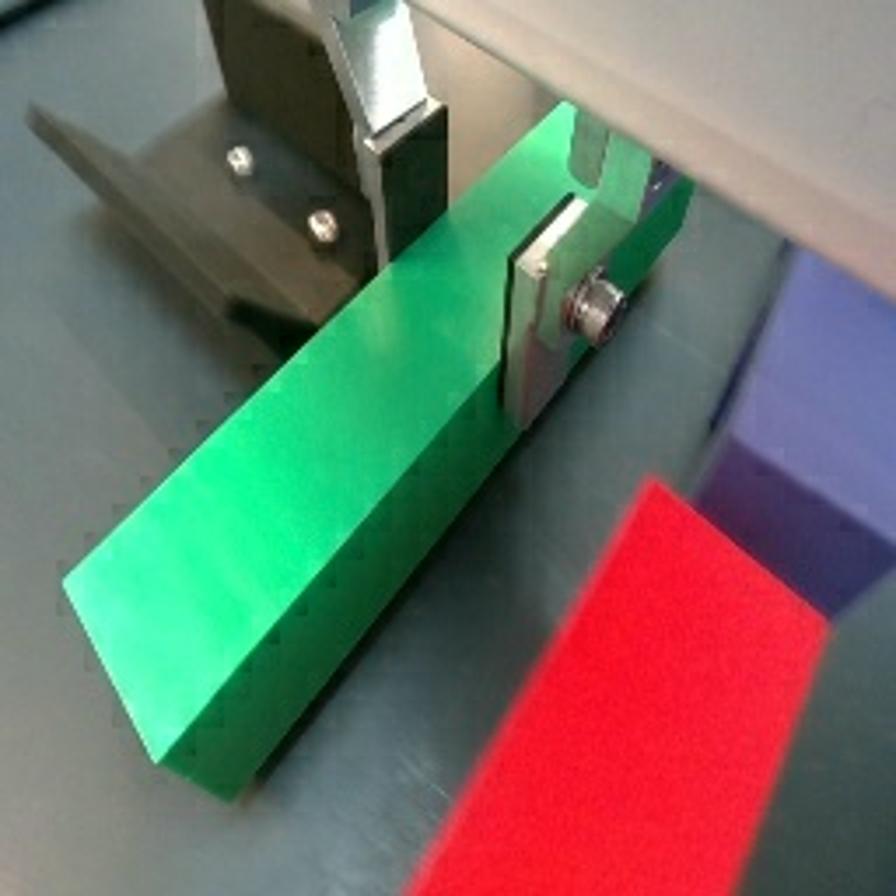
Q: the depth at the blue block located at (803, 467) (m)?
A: I'd estimate 0.091 m.
